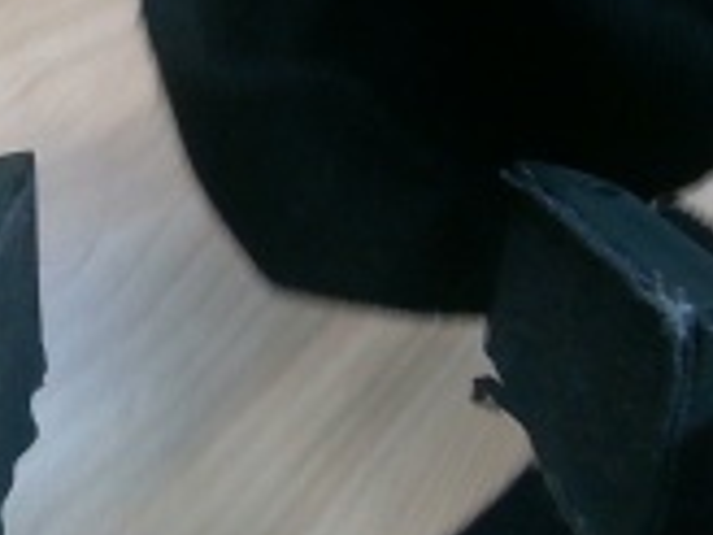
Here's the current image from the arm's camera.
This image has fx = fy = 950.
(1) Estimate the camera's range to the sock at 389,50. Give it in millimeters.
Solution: 117 millimeters, roughly.
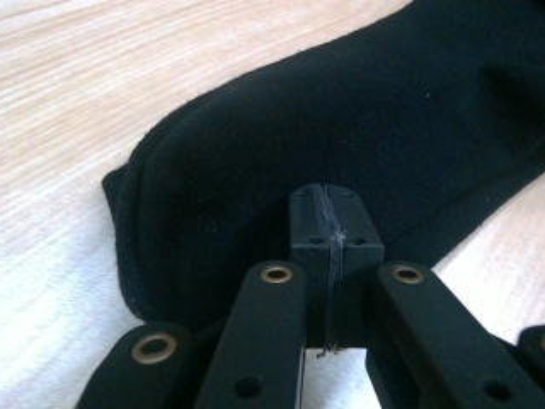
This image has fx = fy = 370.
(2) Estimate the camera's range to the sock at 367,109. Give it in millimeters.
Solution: 119 millimeters, roughly.
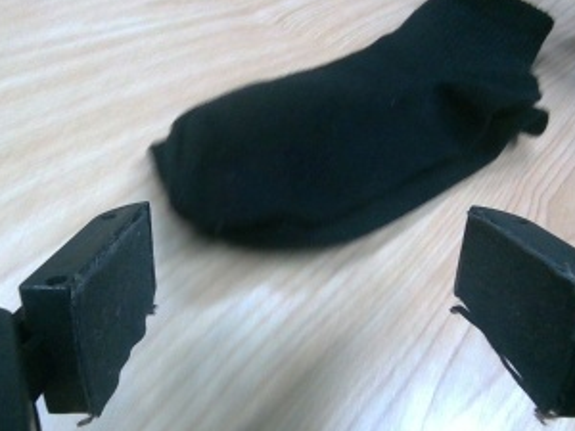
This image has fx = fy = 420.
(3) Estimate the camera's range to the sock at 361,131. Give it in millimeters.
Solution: 180 millimeters, roughly.
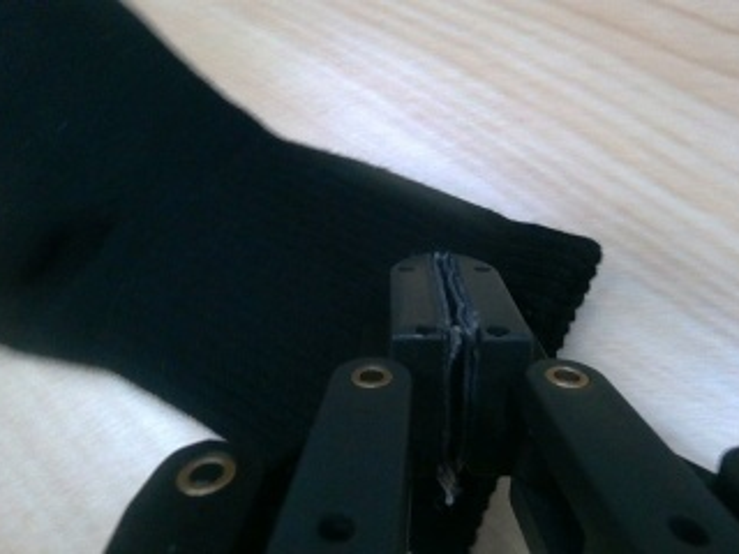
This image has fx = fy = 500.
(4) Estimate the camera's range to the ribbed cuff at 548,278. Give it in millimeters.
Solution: 95 millimeters, roughly.
